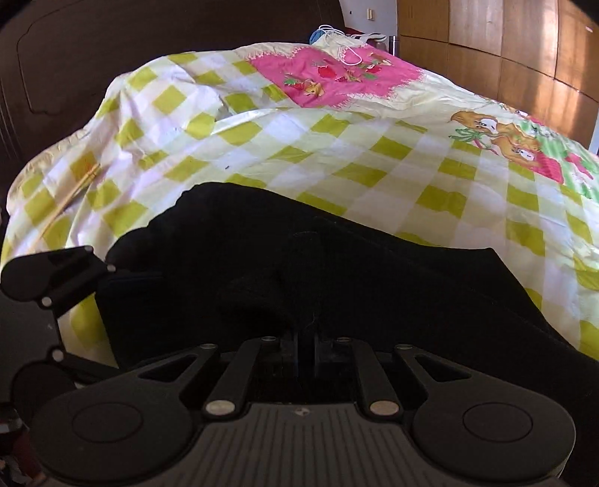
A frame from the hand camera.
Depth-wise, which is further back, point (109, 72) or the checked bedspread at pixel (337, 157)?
point (109, 72)

